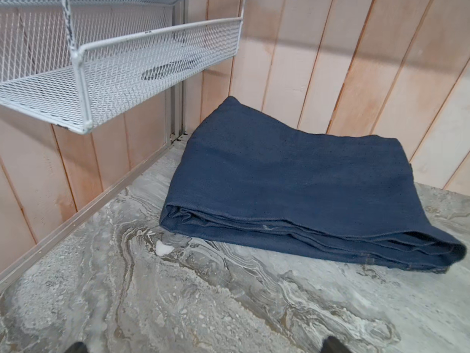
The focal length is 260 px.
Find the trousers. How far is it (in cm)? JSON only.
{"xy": [281, 191], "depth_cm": 34.2}
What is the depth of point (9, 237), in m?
0.293
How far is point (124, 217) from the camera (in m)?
0.311
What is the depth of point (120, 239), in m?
0.283
